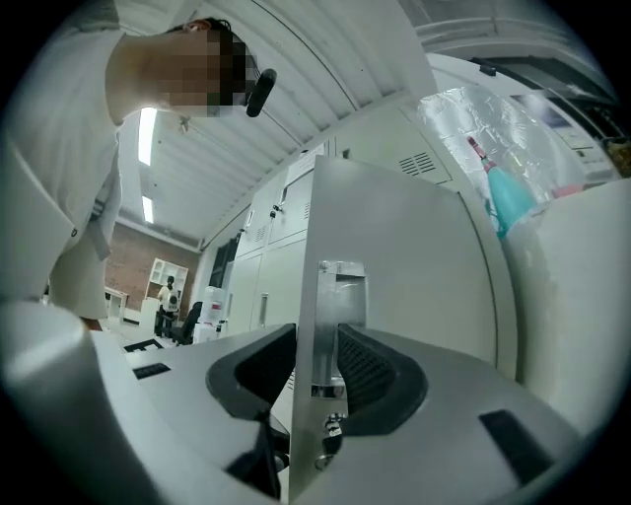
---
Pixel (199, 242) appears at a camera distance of 3.88 m.
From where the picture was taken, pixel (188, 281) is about 3.48 m away.
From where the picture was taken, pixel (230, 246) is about 3.10 m away.
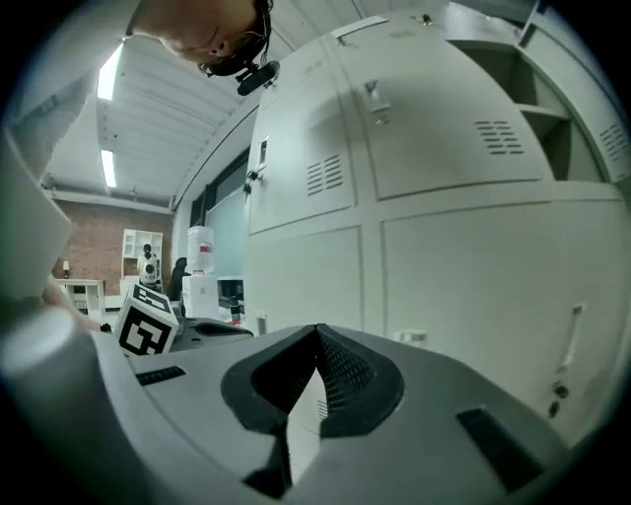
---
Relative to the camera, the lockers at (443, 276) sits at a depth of 0.16 m.
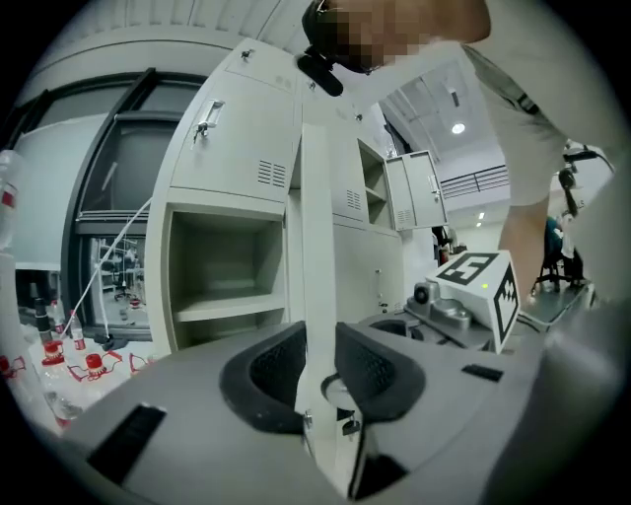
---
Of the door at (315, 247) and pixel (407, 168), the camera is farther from pixel (407, 168).
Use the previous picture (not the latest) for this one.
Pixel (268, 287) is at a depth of 0.31 m.
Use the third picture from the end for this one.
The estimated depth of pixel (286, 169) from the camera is 0.69 m.
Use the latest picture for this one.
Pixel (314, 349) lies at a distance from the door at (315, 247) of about 0.08 m.
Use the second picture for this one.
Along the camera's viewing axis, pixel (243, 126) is 1.39 m out.
